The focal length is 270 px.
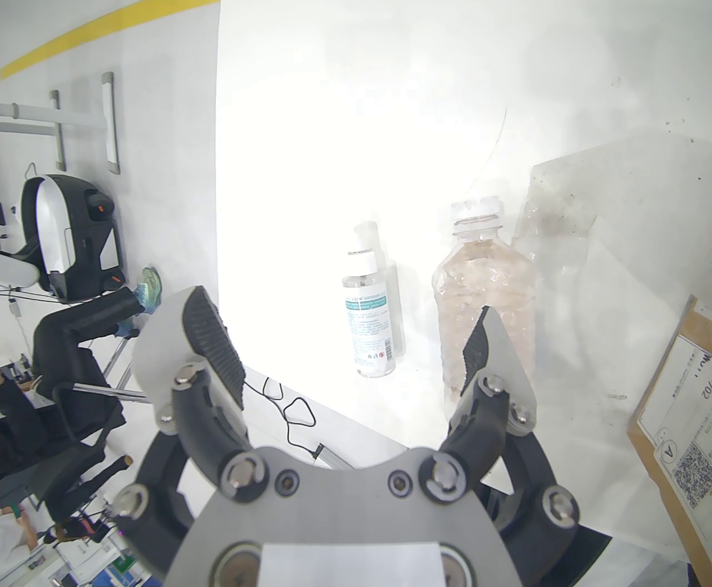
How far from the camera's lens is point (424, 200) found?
0.22 metres

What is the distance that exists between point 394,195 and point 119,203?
183.5 centimetres

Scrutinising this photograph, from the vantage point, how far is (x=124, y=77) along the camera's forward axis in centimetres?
114.3

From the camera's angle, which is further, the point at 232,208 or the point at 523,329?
the point at 232,208

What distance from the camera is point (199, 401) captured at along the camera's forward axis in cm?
7.7

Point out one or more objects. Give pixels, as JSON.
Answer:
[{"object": "clear water bottle", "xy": [484, 289]}, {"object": "clear spray bottle", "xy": [369, 312]}, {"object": "crumpled clear plastic bag", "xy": [562, 222]}]

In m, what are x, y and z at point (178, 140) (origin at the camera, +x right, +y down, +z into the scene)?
(-0.731, -0.674, 1.107)

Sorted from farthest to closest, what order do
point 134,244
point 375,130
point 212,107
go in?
point 134,244 > point 212,107 > point 375,130

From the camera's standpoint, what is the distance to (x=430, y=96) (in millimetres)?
193

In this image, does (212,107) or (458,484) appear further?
(212,107)

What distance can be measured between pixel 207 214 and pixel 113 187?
76.9cm

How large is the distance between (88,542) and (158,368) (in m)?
7.03

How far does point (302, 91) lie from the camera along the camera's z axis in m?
0.23

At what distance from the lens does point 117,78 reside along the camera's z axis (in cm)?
116.5

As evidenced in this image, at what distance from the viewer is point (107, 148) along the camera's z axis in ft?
4.25

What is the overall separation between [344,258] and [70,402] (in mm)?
1473

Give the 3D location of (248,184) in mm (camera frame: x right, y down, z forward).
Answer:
(-107, -122, 286)

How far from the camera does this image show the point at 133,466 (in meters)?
2.74
